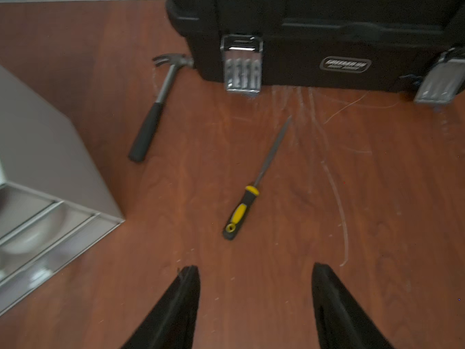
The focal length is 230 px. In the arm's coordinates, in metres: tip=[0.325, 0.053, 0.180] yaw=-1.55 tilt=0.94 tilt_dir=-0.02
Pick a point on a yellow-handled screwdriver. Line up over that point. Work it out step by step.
Yellow-handled screwdriver: pixel (252, 189)
Spot straight below the gripper: (250, 278)
Offset right in the picture ≈ 0.000 m
Offset up in the picture ≈ 0.089 m
Picture right, in the arm's axes = (cos(yaw), sin(yaw)) = (cos(-1.55), sin(-1.55)) = (0.021, -1.000)
Picture up, in the arm's axes = (-sin(yaw), cos(yaw)) = (1.000, 0.021)
Move = offset right × picture right + offset up × picture up = 0.000 × (0.021, -1.000) + 0.089 × (1.000, 0.021) = (0.089, 0.002) m
Goal = tip + move = (0.325, 0.053) + (0.089, 0.002) = (0.414, 0.055) m
Distance to move = √(0.089² + 0.002²) = 0.089 m
Lined up already (within 0.02 m)? 0.089 ≥ 0.02, so no
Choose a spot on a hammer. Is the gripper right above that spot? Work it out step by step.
Hammer: pixel (159, 107)
Spot straight below the gripper: (250, 278)
Offset right in the picture ≈ -0.131 m
Offset up in the picture ≈ 0.197 m
Picture right, in the arm's axes = (cos(yaw), sin(yaw)) = (cos(-1.55), sin(-1.55)) = (0.021, -1.000)
Picture up, in the arm's axes = (-sin(yaw), cos(yaw)) = (1.000, 0.021)
Move = offset right × picture right + offset up × picture up = -0.131 × (0.021, -1.000) + 0.197 × (1.000, 0.021) = (0.194, 0.135) m
Goal = tip + move = (0.325, 0.053) + (0.194, 0.135) = (0.519, 0.188) m
Distance to move = √(0.194² + 0.135²) = 0.236 m
Lined up (within 0.02 m)? 0.236 ≥ 0.02, so no
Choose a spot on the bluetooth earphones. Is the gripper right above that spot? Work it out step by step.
Bluetooth earphones: pixel (30, 237)
Spot straight below the gripper: (250, 278)
Offset right in the picture ≈ -0.179 m
Offset up in the picture ≈ 0.027 m
Picture right, in the arm's axes = (cos(yaw), sin(yaw)) = (cos(-1.55), sin(-1.55)) = (0.021, -1.000)
Picture up, in the arm's axes = (-sin(yaw), cos(yaw)) = (1.000, 0.021)
Move = offset right × picture right + offset up × picture up = -0.179 × (0.021, -1.000) + 0.027 × (1.000, 0.021) = (0.023, 0.180) m
Goal = tip + move = (0.325, 0.053) + (0.023, 0.180) = (0.348, 0.233) m
Distance to move = √(0.023² + 0.180²) = 0.181 m
Lined up (within 0.02 m)? 0.181 ≥ 0.02, so no
